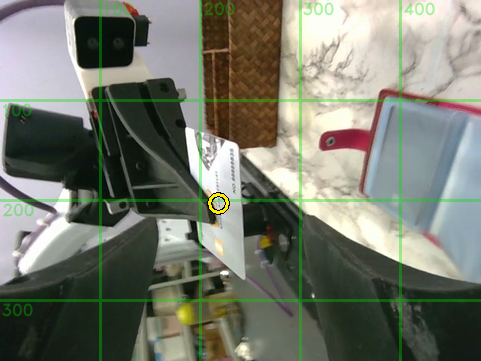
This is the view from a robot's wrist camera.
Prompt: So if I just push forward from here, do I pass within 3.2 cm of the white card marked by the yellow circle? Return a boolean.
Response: True

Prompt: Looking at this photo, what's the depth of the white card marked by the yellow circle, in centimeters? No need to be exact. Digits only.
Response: 18

